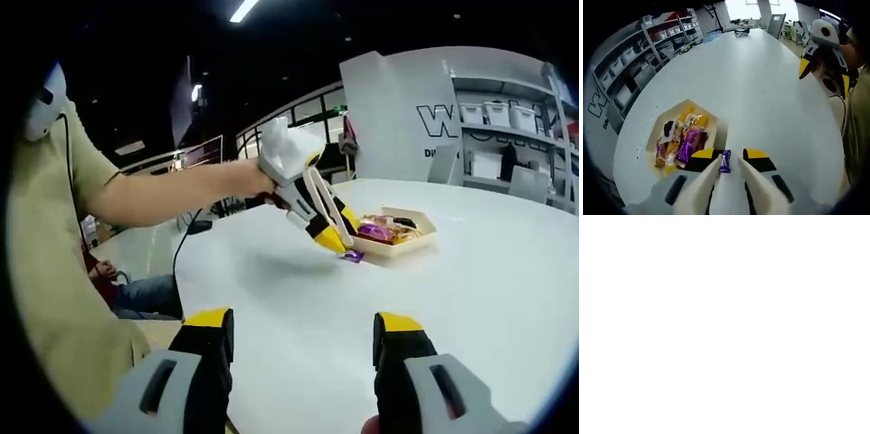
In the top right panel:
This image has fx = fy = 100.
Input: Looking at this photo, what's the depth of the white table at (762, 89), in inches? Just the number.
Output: 8.8
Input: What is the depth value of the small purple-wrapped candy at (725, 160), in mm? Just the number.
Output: 136
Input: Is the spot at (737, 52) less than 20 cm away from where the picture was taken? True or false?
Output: false
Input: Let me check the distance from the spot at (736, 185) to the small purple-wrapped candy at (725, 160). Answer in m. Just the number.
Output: 0.049
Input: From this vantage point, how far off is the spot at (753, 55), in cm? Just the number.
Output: 36.5
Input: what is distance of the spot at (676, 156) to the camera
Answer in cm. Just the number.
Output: 13.1
